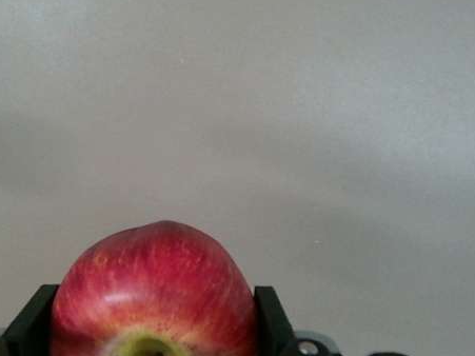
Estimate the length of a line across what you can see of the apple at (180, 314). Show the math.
Physical span ≈ 6.7 cm
Edges: (52, 314), (255, 314)
Apparent span = 255 - 52 = 203 px
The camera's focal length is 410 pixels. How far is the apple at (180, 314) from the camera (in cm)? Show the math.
Distance = focal length * physical span / apparent span = 410 * 6.7 / 203 = 13.5 cm
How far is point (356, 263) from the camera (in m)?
0.448
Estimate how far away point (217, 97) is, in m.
0.409
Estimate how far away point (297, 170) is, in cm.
42.5
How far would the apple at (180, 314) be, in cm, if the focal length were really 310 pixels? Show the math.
Distance = focal length * physical span / apparent span = 310 * 6.7 / 203 = 10.2 cm
